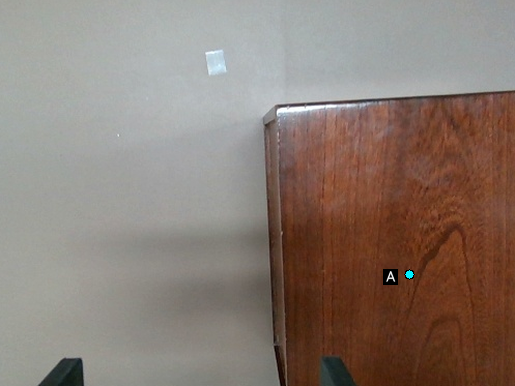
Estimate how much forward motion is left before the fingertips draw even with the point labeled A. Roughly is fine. Only counting the approach direction, the point labeled A is forward of the fingertip plane by 203 mm.
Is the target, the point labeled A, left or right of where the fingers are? From the hand's current position, the point labeled A is to the right.
